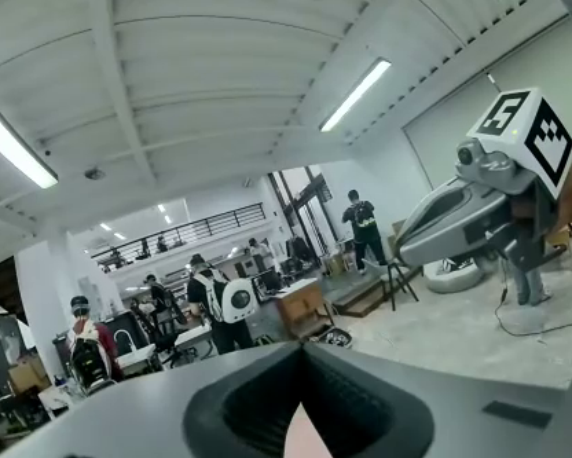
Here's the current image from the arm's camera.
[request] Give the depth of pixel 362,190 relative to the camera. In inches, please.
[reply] The camera is 167.7 in from pixel 362,190.
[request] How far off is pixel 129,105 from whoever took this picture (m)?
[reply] 1.382 m.
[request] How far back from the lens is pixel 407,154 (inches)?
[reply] It's about 126.0 in away.
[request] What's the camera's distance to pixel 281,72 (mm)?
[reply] That's 1754 mm.
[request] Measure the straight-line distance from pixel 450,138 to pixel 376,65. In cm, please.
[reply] 202.3 cm or so.
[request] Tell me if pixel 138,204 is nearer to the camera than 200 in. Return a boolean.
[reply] true
